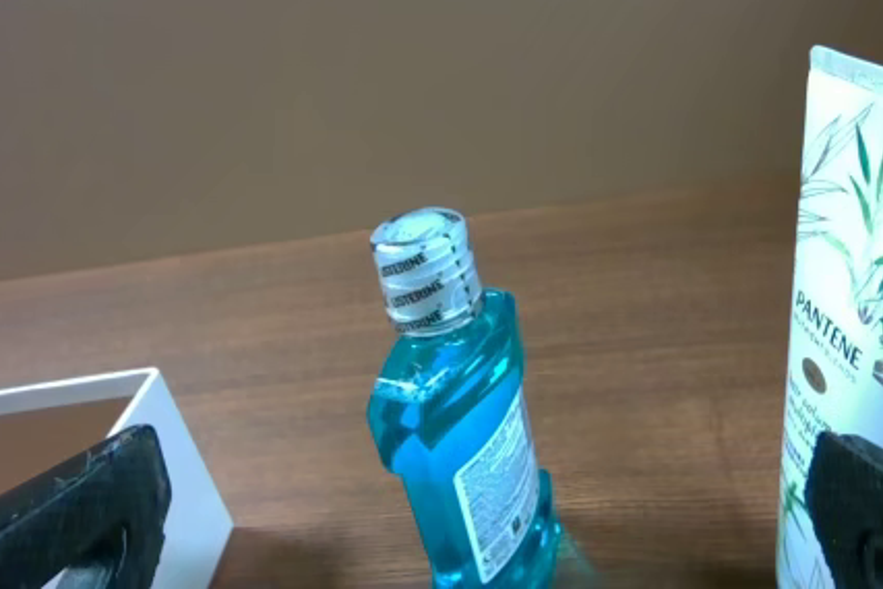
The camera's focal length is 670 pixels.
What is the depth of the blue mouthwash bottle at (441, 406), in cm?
23.3
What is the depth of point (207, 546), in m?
0.312
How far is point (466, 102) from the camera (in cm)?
58.8
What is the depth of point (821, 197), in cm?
18.7
